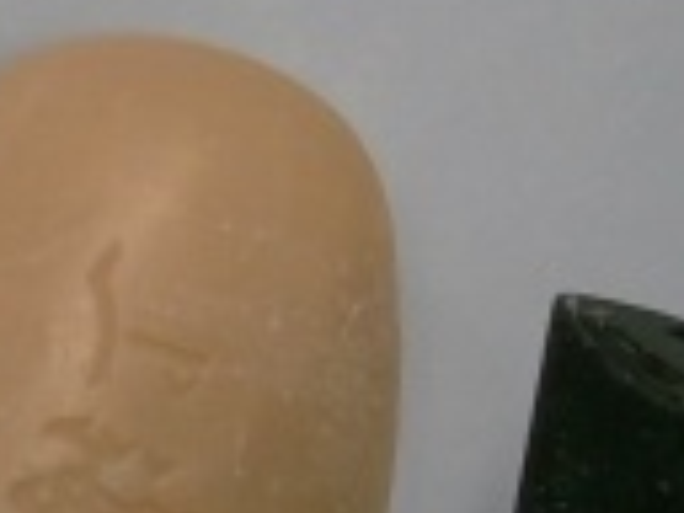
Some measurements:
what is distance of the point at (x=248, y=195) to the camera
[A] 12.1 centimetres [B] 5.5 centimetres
A
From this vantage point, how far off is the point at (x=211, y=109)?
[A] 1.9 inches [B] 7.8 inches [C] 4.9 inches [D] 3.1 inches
C
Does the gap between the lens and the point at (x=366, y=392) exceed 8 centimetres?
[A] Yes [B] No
A
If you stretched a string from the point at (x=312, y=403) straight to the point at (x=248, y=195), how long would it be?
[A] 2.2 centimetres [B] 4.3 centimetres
A
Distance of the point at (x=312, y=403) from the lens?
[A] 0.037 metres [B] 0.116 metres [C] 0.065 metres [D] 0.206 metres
B
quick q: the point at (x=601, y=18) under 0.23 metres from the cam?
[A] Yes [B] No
A
